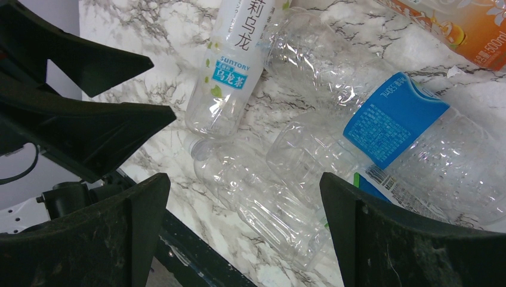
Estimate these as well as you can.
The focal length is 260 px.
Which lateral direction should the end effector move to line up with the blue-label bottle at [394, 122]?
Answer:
Right.
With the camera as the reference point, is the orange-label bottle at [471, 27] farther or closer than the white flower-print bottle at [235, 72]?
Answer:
Closer.
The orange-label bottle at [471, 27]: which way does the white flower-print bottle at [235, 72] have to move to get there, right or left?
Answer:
Right.
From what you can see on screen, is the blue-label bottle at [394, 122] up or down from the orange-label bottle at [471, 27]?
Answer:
Down.
